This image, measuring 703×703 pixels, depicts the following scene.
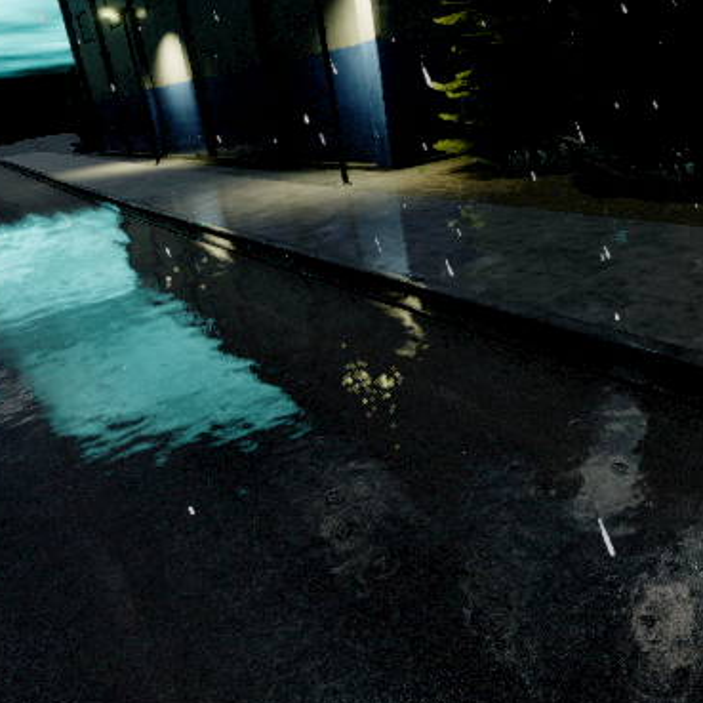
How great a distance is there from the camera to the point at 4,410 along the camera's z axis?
921 cm

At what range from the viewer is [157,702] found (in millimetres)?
4542

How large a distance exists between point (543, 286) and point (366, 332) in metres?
2.89

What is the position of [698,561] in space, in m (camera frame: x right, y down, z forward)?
(2.59, 1.53, 4.51)

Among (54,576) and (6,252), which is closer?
(54,576)

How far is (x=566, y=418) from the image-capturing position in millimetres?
6470

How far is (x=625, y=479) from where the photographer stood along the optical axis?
214 inches

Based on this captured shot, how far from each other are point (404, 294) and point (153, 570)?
6.25m

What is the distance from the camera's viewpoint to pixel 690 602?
13.9 feet

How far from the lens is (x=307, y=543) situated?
18.3 ft

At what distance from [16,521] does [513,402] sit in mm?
5160

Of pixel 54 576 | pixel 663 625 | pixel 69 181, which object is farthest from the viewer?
pixel 69 181

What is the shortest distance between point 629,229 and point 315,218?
8.73m

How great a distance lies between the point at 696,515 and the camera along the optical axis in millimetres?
4896

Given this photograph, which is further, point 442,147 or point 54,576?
point 442,147

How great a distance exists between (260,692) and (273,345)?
579 centimetres

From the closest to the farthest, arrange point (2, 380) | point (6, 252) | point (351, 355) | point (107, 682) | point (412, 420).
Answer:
point (107, 682) < point (412, 420) < point (351, 355) < point (2, 380) < point (6, 252)

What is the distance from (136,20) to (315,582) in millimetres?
49882

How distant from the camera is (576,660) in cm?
408

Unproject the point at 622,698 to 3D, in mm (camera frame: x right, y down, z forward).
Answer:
(1632, 2026, 3802)

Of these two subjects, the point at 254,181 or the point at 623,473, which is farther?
the point at 254,181

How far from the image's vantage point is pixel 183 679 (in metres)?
4.65

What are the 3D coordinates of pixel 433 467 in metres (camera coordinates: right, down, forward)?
(0.84, 1.10, 6.16)
